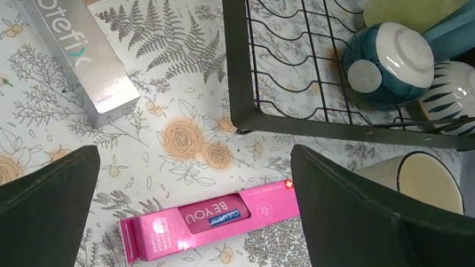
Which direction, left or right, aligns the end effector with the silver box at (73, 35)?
left
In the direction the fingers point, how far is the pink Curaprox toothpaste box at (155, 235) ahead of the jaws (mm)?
22
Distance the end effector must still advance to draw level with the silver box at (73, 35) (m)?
0.172
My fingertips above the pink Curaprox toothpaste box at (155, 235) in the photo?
yes
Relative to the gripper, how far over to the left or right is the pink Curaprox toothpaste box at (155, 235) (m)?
0.032 left
